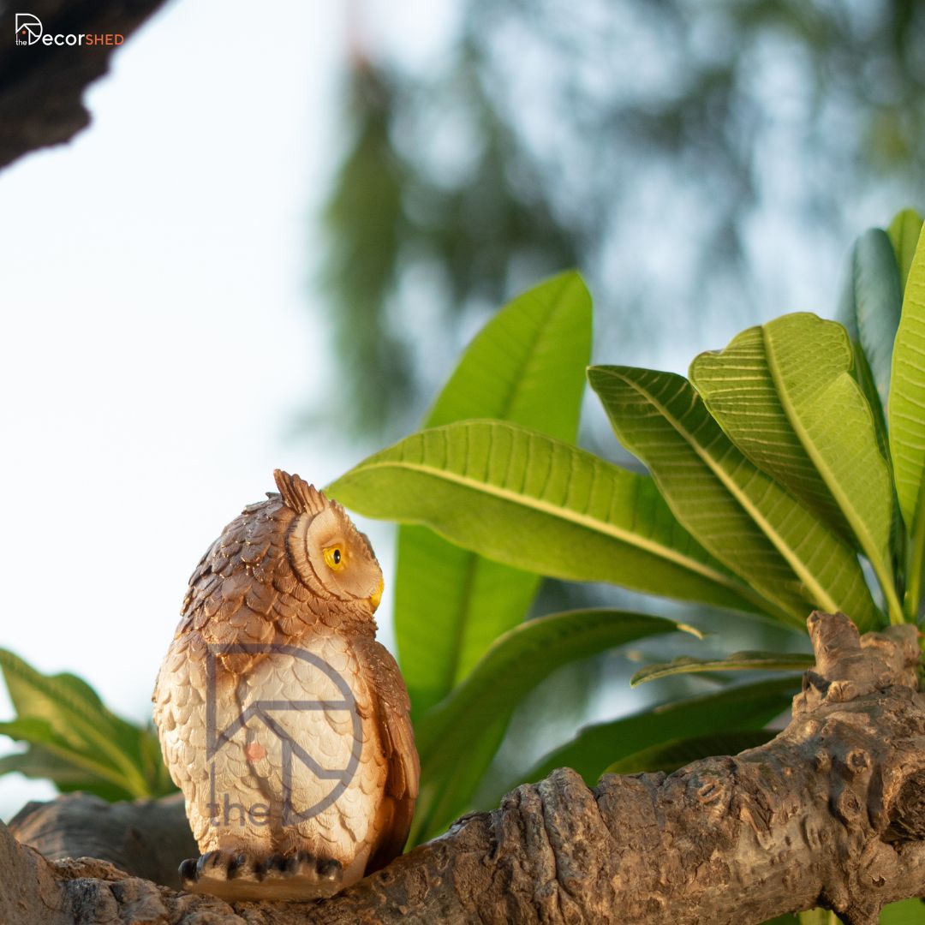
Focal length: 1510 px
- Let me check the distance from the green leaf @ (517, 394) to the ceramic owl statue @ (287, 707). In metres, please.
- 0.262 m
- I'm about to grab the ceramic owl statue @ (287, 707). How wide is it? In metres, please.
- 0.077 m
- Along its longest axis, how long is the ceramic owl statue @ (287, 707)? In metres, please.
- 0.128 m
